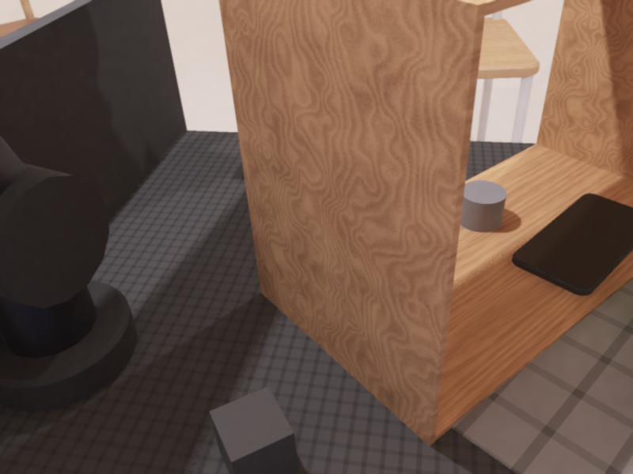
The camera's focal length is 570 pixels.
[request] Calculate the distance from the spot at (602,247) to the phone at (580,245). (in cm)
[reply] 2.0
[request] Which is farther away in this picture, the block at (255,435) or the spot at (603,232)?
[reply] spot at (603,232)
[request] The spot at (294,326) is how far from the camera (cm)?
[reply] 49.9
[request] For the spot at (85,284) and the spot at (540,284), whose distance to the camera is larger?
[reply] spot at (540,284)
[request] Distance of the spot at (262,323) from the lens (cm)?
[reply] 50.5
